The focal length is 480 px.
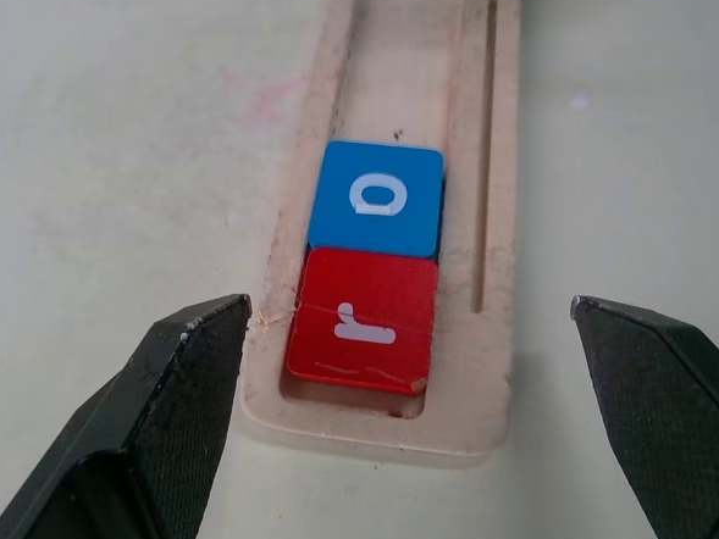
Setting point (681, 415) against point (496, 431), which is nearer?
point (681, 415)

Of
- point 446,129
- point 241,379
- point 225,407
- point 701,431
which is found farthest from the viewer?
point 446,129

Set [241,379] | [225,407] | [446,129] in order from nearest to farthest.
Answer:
[225,407] → [241,379] → [446,129]

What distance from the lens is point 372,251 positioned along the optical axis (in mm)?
112

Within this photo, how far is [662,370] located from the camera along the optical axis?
0.229 ft

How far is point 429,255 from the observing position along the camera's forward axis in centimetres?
11.1

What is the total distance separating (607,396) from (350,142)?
3.25 inches

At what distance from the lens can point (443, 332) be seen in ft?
0.357

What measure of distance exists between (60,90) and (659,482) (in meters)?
0.175

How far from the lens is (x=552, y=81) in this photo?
0.451ft

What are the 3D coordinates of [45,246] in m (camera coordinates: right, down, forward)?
(-0.080, -0.006, 0.124)

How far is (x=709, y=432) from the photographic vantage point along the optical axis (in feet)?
0.198

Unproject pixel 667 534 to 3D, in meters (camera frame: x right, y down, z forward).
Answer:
(0.045, 0.039, 0.069)

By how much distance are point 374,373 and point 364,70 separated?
0.295ft

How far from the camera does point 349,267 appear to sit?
11.1cm

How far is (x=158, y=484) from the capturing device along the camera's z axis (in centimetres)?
6.2

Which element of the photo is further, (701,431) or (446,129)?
(446,129)

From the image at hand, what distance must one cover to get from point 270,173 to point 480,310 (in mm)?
65

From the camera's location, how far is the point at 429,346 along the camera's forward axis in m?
0.104

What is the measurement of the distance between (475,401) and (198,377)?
59 millimetres

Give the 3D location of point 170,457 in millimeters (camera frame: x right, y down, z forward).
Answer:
(-25, 25, 65)

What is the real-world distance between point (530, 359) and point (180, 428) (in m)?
0.077

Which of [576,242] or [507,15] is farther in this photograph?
[507,15]
